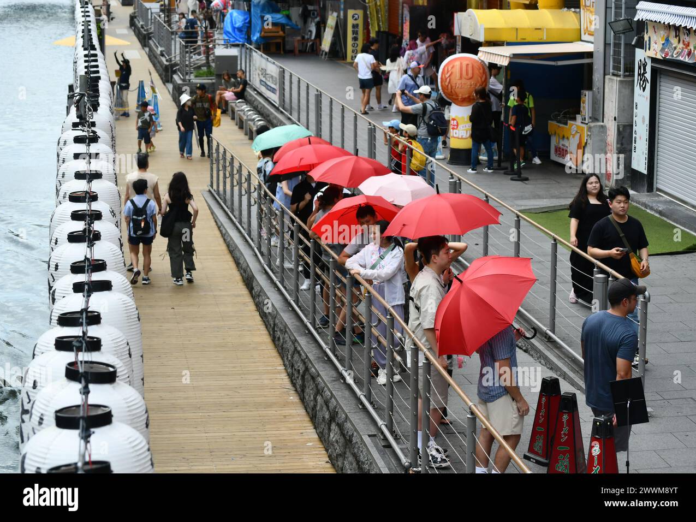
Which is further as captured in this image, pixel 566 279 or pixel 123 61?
pixel 123 61

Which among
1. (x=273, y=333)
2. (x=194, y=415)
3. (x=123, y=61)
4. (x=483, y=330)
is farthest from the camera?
(x=123, y=61)

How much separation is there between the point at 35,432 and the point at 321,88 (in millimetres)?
23293

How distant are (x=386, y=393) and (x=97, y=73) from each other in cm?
1494

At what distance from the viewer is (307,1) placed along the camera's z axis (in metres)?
39.8

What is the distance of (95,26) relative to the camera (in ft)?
120

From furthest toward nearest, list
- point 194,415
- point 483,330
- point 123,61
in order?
1. point 123,61
2. point 194,415
3. point 483,330

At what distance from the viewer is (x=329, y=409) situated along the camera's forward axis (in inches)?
385

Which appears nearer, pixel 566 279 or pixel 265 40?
pixel 566 279

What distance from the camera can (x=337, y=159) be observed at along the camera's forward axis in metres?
12.5

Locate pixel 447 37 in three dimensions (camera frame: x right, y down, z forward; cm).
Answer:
(250, -562, 2695)

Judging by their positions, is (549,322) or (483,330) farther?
(549,322)

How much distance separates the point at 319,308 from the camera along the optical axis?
11915 millimetres

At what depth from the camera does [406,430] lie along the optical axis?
27.9 feet

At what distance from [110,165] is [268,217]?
214cm

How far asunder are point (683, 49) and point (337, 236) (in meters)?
7.60

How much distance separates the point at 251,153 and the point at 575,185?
10.3 m

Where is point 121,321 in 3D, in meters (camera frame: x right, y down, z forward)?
(-1.74, 0.46, 8.20)

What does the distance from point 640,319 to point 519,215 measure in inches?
97.9

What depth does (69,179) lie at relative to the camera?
1313cm

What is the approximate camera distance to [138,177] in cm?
1474

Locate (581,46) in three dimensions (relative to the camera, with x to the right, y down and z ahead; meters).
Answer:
(4.07, -3.74, 18.65)

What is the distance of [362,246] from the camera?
10.4 meters
